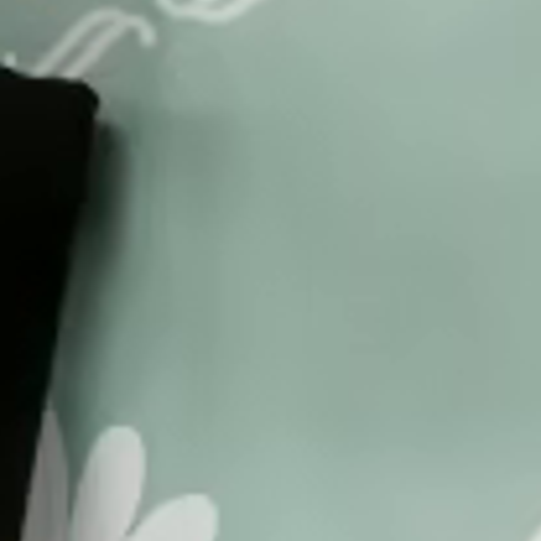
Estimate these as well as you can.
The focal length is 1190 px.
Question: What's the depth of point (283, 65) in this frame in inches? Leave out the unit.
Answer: 7.9

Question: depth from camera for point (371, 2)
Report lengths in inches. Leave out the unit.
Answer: 7.5

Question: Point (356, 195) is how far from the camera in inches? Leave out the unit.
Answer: 7.8

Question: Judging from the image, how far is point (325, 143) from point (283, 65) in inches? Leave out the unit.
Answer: 0.6

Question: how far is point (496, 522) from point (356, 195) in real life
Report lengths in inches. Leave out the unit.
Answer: 2.3

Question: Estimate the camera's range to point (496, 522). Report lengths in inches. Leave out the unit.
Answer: 7.7

